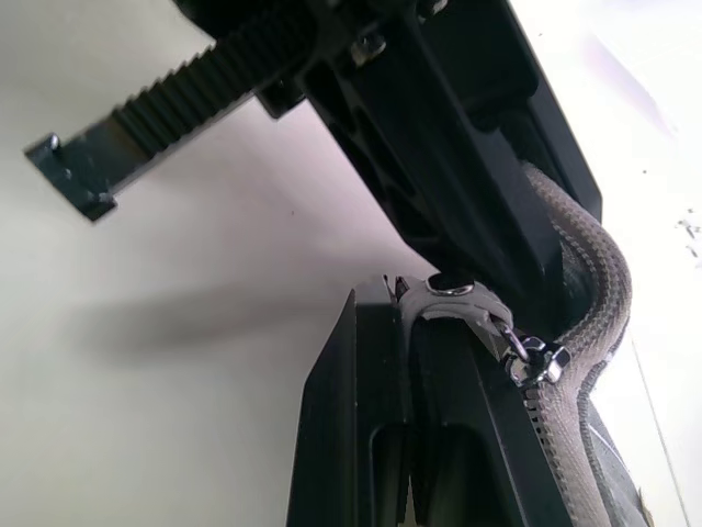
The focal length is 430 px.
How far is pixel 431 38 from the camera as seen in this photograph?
7.6cm

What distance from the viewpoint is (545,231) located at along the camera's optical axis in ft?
0.270

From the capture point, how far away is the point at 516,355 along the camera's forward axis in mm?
71

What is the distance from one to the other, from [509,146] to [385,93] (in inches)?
0.97

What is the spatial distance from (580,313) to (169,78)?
0.271 ft

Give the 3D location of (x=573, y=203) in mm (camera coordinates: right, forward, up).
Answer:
(45, 85, 12)

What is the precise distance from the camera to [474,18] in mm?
78

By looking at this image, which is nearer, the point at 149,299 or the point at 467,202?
the point at 467,202

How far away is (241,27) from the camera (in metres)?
0.073

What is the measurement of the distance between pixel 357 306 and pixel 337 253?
0.213ft

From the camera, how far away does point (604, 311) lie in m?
0.077

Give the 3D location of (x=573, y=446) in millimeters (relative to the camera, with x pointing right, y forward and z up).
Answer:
(37, 69, -29)

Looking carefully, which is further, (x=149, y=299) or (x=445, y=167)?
(x=149, y=299)

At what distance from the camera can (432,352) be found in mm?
67

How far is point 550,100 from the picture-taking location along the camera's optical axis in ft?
0.269

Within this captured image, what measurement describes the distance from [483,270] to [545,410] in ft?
0.089

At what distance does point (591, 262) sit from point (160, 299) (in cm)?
9.9

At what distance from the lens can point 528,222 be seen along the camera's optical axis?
0.080 meters

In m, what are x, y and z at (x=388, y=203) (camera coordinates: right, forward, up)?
(0.009, 0.088, 0.012)
